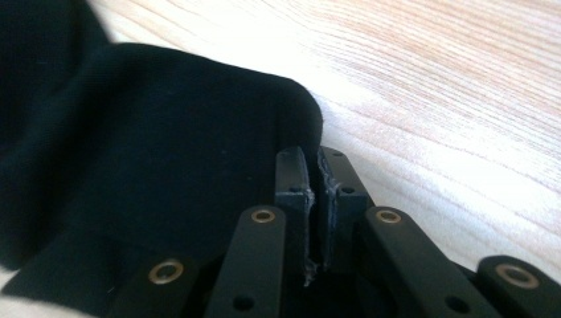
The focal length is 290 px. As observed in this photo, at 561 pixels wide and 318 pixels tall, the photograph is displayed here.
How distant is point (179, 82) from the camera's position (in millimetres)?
118

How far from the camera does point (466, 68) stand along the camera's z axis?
0.408 ft

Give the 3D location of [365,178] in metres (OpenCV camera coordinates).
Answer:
(0.035, 0.008, 0.118)

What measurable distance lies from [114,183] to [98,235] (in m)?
0.02

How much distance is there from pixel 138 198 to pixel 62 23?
92mm

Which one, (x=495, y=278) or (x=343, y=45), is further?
(x=343, y=45)

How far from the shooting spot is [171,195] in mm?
104

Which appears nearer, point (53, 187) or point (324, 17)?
point (53, 187)

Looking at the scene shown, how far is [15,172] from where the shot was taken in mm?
102

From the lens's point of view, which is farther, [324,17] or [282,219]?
[324,17]

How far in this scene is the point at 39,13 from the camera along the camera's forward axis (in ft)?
0.43

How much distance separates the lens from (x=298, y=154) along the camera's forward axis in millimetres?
95

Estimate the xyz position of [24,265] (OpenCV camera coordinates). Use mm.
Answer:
(-88, 37, 99)

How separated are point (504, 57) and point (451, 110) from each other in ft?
0.11

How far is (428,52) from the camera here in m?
0.13

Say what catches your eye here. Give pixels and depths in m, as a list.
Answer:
- cloth (164,133): 0.112 m

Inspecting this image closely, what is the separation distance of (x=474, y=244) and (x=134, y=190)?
5.12 inches

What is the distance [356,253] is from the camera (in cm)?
7.9
